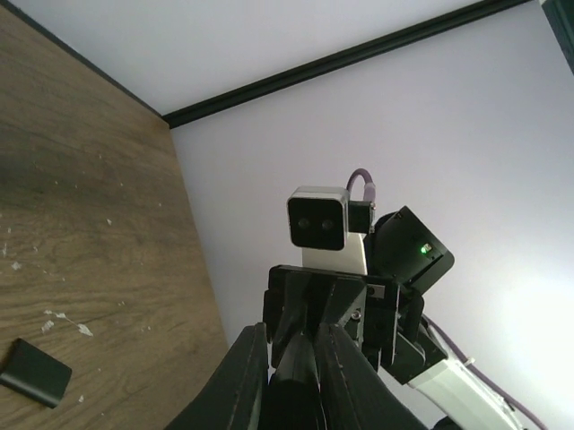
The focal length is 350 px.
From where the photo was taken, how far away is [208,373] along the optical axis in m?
0.653

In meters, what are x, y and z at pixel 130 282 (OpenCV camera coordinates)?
(-0.233, 0.094, 0.508)

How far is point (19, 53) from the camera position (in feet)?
1.416

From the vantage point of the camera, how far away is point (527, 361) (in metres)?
0.752

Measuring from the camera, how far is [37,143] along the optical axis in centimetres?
41.3

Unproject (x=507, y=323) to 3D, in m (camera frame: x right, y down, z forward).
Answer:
(0.476, 0.232, 0.764)

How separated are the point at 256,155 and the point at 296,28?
0.297 m

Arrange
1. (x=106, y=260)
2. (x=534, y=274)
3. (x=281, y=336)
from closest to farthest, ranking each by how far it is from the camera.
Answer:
(x=281, y=336)
(x=106, y=260)
(x=534, y=274)

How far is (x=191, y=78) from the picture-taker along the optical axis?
77.0cm

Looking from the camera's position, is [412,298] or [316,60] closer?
[412,298]

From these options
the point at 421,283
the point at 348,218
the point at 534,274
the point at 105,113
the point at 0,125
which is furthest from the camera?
the point at 534,274

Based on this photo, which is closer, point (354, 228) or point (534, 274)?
point (354, 228)

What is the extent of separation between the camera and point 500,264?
77.6cm

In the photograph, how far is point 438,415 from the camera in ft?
2.476

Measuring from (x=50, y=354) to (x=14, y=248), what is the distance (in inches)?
4.34

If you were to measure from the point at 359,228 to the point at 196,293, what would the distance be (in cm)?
53.3

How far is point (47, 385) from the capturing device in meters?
0.321

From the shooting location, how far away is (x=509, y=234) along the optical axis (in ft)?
2.558

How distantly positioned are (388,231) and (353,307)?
11.8cm

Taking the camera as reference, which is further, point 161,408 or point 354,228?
point 161,408

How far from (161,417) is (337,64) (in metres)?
0.800

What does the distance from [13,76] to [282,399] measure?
51.3 centimetres

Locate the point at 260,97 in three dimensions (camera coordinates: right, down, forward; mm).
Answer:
(-76, -305, 883)
